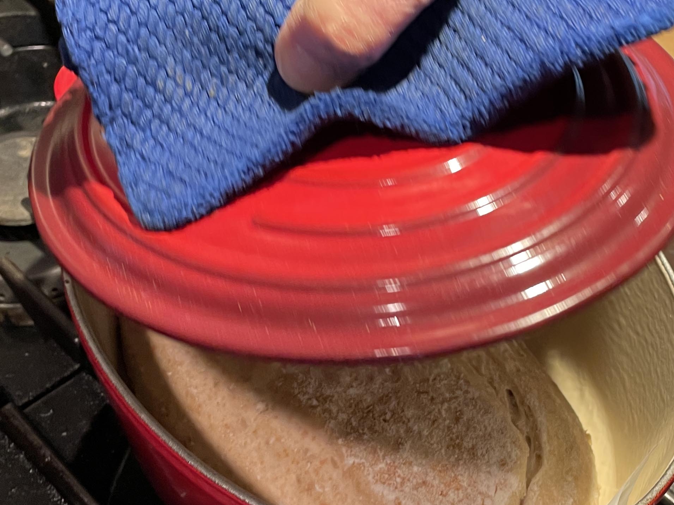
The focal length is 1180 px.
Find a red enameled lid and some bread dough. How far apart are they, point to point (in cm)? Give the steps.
Red enameled lid: pixel (396, 224), depth ≈ 37.3 cm
Bread dough: pixel (383, 441), depth ≈ 50.7 cm
Gap across the image ≈ 8.7 cm
Depth gap = 50.7 - 37.3 = 13.4 cm
Distance = √(gap across the image² + depth gap²) = √(8.7² + 13.4²) = 16.0 cm
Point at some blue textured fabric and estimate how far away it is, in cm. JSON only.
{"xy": [422, 88], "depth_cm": 38.8}
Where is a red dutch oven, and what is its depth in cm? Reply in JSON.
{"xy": [559, 321], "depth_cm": 38.7}
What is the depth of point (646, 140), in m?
0.396
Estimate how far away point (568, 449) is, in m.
0.543
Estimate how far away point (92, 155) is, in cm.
40.7
